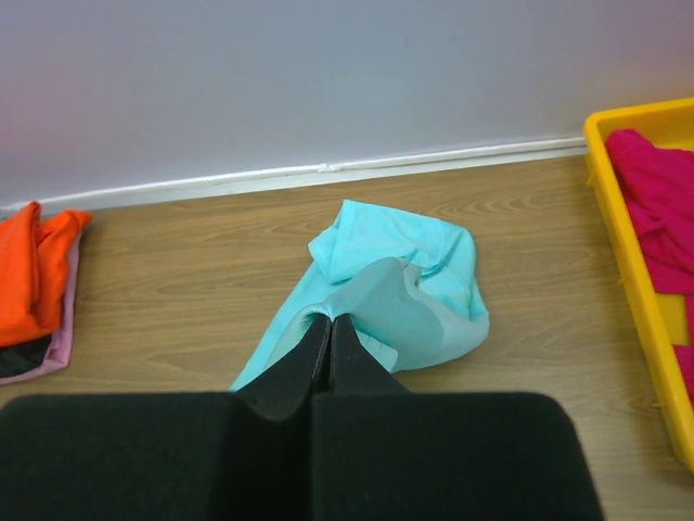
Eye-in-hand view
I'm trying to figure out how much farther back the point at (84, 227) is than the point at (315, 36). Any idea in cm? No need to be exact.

approximately 20 centimeters

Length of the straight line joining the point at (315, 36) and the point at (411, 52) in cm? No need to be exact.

approximately 10 centimeters

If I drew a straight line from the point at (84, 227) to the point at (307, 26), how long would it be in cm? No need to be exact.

approximately 44 centimeters

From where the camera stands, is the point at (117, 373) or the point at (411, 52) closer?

the point at (411, 52)

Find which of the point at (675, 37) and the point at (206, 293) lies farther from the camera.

the point at (206, 293)

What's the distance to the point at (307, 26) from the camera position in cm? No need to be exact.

approximately 41 centimeters

